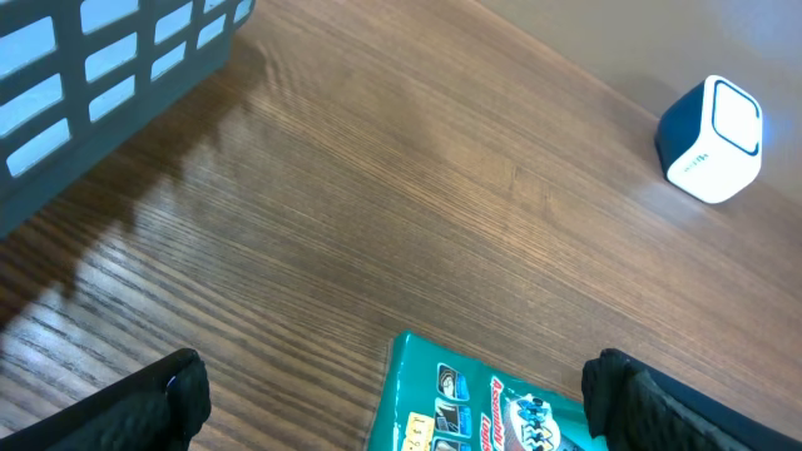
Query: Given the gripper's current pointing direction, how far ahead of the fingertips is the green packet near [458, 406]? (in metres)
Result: about 0.07 m
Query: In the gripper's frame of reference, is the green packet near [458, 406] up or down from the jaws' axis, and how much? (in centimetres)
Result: 9 cm down
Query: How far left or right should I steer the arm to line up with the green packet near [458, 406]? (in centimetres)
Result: 3 cm to the right
